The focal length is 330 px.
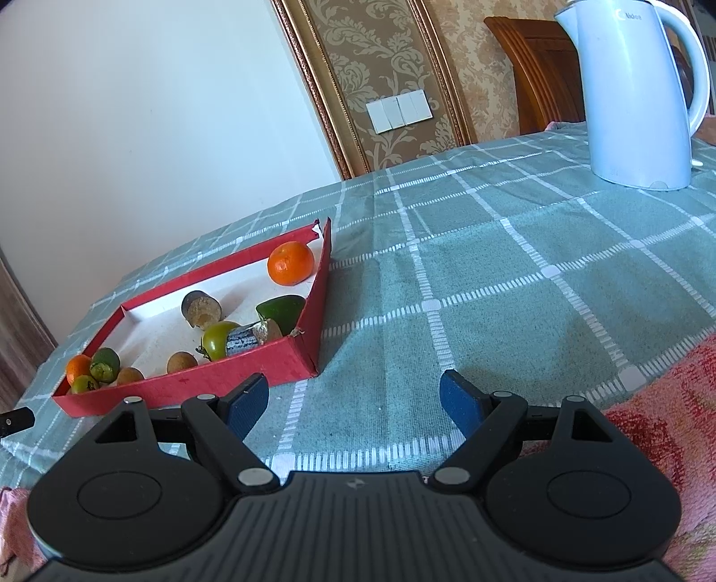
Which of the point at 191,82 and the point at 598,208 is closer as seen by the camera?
the point at 598,208

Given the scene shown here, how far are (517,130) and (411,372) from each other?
1111 millimetres

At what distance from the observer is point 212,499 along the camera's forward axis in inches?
1.85

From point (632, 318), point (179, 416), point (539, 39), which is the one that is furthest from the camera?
point (539, 39)

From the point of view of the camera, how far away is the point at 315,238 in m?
0.35

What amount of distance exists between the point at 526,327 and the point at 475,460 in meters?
0.14

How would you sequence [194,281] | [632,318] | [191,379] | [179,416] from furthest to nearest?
[194,281]
[191,379]
[632,318]
[179,416]

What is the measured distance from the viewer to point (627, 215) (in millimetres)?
226

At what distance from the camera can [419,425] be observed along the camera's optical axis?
15.0 centimetres

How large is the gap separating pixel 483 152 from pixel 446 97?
430mm

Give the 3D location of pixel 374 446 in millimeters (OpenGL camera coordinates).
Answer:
(10, -70, -149)

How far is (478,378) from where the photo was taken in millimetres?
161

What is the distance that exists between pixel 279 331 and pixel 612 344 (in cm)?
20.6

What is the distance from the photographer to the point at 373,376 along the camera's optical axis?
0.19 m

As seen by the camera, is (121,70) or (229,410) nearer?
(229,410)

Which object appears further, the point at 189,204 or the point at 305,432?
the point at 189,204

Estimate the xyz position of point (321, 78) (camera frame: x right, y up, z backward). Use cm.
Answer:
(-8.5, 55.9, -71.5)

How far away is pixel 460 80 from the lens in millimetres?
837

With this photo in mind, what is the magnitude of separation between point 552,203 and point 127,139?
103.6cm

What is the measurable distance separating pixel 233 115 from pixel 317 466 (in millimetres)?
927

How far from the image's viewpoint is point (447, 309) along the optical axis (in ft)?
0.71

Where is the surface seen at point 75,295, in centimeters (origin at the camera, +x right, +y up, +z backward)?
(-96.7, 1.3, -86.0)

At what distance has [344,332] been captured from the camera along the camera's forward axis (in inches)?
9.15
